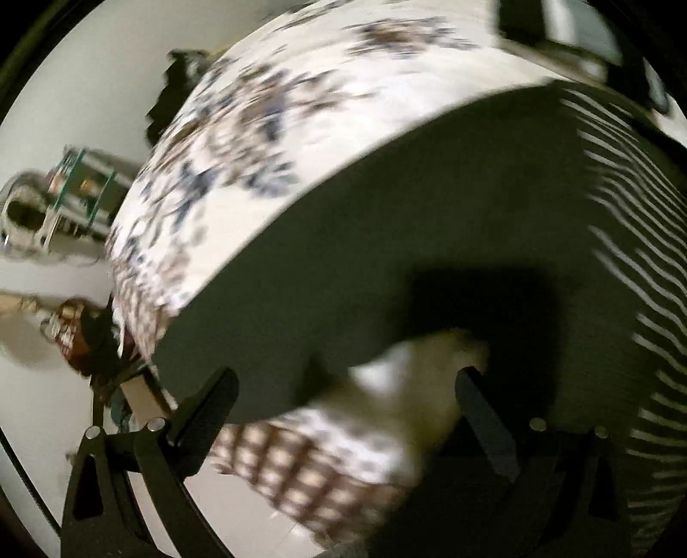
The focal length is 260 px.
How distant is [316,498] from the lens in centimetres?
18.1

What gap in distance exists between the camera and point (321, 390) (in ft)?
0.668

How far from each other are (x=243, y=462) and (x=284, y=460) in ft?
0.183

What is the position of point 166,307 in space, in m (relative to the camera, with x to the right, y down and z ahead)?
(-0.242, 0.031, 0.301)

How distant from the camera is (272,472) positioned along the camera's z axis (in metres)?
0.200

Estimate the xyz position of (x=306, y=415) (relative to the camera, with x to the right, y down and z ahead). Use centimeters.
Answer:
(-3.2, 10.9, 20.3)

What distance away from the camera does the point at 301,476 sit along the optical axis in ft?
0.627

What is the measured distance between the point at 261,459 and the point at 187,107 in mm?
795

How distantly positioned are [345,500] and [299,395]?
10.7 cm

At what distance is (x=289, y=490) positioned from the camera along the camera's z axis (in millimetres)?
191

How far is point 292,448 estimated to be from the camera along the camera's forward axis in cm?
19.9

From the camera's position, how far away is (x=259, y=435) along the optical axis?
212 millimetres

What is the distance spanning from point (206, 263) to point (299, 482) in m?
0.255

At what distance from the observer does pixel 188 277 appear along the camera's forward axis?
0.953ft
